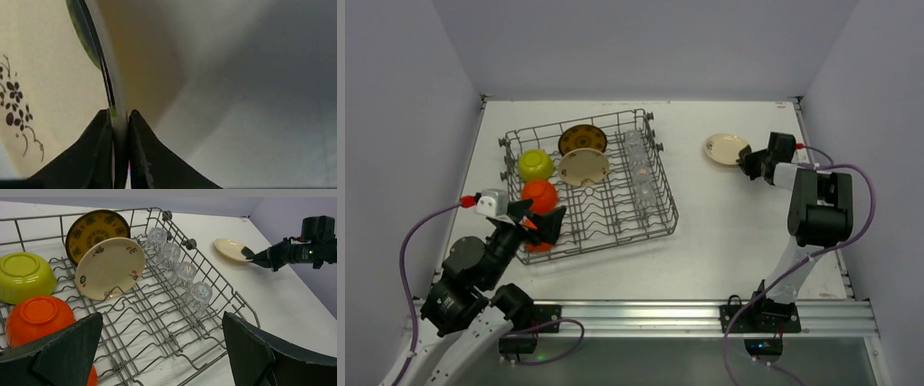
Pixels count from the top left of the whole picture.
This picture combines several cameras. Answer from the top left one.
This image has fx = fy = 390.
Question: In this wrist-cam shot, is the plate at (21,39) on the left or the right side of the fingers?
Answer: My answer: left.

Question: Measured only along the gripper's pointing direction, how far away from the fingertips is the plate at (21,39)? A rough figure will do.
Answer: About 0.06 m along the axis.

